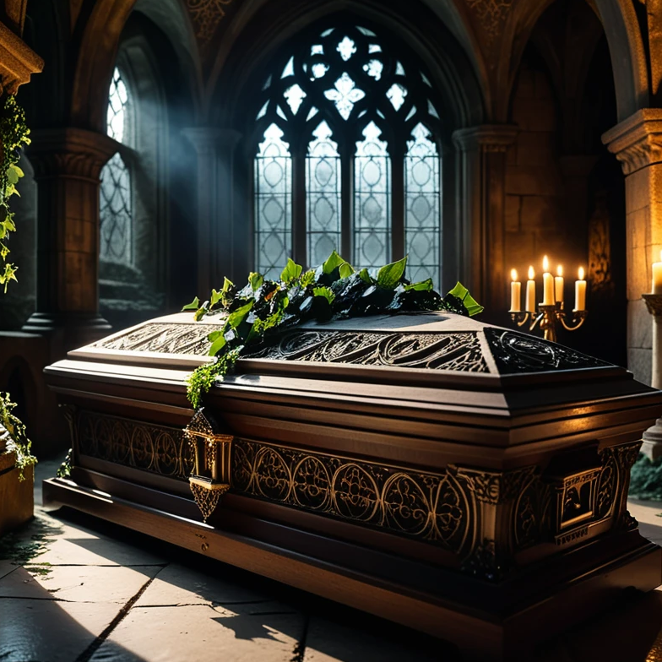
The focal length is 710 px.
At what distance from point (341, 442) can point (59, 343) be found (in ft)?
12.7

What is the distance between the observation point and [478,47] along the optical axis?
24.9 feet

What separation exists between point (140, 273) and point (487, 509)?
697cm

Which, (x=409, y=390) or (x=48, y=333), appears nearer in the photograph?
(x=409, y=390)

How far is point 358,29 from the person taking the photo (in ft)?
28.8

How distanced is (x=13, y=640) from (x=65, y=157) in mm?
4268

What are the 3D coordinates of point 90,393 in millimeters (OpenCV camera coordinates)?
(-1166, 300, 3495)

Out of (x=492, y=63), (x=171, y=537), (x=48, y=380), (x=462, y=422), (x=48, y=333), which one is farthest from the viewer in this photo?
(x=492, y=63)

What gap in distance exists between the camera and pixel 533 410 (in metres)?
2.00

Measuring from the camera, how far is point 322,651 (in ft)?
6.97

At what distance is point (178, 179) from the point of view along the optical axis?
841 centimetres

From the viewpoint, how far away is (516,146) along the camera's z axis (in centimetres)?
838

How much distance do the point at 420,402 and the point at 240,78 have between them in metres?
6.92

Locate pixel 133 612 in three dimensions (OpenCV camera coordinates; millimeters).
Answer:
(-660, 943, 2433)

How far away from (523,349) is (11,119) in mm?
2566

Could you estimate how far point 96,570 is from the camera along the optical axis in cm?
288

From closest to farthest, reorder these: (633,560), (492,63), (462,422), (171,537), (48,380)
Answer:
(462,422)
(633,560)
(171,537)
(48,380)
(492,63)

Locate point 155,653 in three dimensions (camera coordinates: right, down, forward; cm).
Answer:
(-51, 94, 212)

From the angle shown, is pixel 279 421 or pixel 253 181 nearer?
pixel 279 421

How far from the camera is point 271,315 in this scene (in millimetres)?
3051

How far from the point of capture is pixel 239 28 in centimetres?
778

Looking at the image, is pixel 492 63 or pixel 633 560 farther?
pixel 492 63

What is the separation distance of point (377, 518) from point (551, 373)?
2.43ft
